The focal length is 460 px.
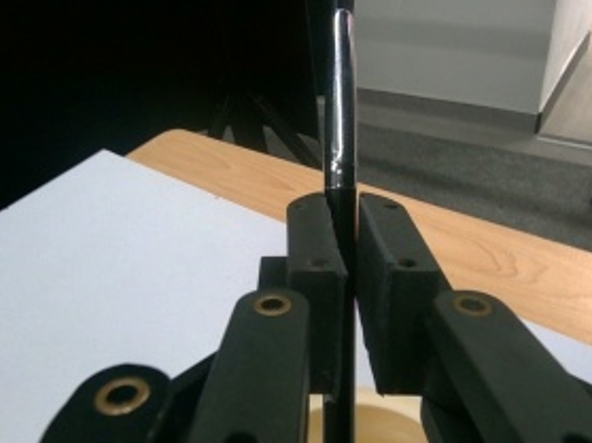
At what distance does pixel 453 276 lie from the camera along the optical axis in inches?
13.43

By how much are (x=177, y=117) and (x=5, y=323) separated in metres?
0.94

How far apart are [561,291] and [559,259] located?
32mm

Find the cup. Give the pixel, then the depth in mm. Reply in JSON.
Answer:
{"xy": [380, 437], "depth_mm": 169}

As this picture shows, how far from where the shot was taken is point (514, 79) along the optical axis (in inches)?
58.68

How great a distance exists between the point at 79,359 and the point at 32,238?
0.550 feet

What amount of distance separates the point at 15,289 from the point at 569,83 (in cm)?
199.2

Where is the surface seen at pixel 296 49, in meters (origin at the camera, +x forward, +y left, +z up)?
(1.369, -0.001, 0.514)

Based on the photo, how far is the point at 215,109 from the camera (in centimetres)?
133.6

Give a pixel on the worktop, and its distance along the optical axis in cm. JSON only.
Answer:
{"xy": [41, 278], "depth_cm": 38.4}

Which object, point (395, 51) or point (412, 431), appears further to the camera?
point (395, 51)

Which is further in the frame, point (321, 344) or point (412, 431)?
point (412, 431)

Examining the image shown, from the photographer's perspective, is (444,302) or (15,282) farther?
(15,282)

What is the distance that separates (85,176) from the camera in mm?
496

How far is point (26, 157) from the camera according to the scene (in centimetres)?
91.4

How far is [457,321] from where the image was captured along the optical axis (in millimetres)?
68

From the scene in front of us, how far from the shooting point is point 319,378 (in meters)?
0.08

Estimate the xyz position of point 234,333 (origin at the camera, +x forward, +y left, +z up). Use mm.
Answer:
(66, 9, -16)

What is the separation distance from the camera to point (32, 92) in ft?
2.93
